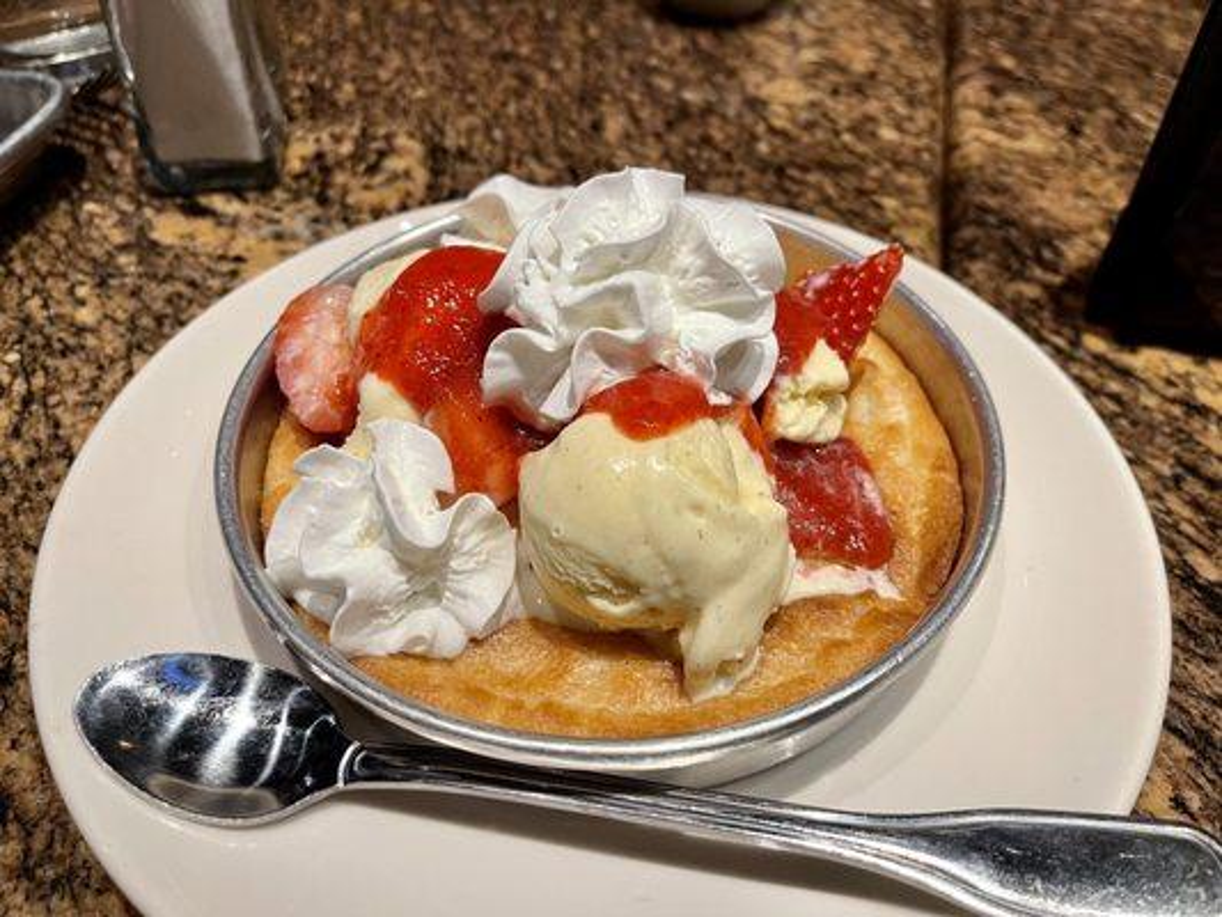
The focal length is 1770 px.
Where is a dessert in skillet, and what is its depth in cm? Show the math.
Position in the image: (608, 466)
Edge pixels: (271, 452), (959, 487)
Apparent span = √((959 - 271)² + (487 - 452)²) = 689 px
Physical span ≈ 14.1 cm
Distance from the camera = focal length × physical span / apparent span = 1770 × 14.1 / 689 = 36.2 cm
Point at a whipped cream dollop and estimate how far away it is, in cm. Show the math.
Position in the image: (631, 296)
Edge pixels: (494, 340), (782, 260)
Apparent span = √((782 - 494)² + (340 - 260)²) = 299 px
Physical span ≈ 6.2 cm
Distance from the camera = focal length × physical span / apparent span = 1770 × 6.2 / 299 = 36.7 cm
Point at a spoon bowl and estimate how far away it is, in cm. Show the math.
Position in the image: (214, 734)
Edge pixels: (76, 704), (342, 762)
Apparent span = √((342 - 76)² + (762 - 704)²) = 272 px
Physical span ≈ 5.4 cm
Distance from the camera = focal length × physical span / apparent span = 1770 × 5.4 / 272 = 35.1 cm
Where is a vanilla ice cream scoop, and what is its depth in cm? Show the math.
Position in the image: (661, 539)
Edge pixels: (535, 452), (769, 615)
Apparent span = √((769 - 535)² + (615 - 452)²) = 285 px
Physical span ≈ 5.5 cm
Distance from the camera = focal length × physical span / apparent span = 1770 × 5.5 / 285 = 34.2 cm
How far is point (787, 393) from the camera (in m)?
0.38
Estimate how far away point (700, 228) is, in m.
0.37
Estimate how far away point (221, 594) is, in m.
0.38
